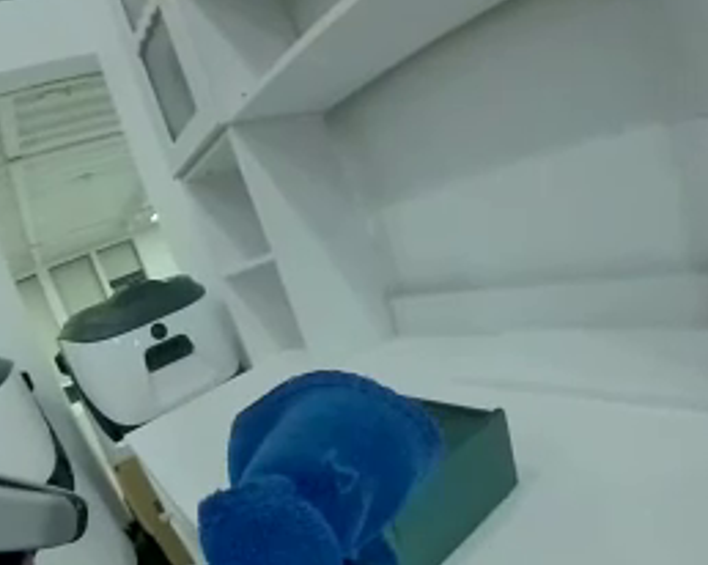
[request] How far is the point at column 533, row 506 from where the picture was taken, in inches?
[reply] about 11.9 inches
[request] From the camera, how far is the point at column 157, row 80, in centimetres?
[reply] about 84.4 centimetres
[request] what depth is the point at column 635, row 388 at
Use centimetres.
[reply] about 41.3 centimetres
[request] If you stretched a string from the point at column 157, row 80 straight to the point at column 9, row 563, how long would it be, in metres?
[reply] about 0.960 metres
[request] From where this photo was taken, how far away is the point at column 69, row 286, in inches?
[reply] about 132.1 inches
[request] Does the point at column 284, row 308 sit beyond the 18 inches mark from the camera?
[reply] yes
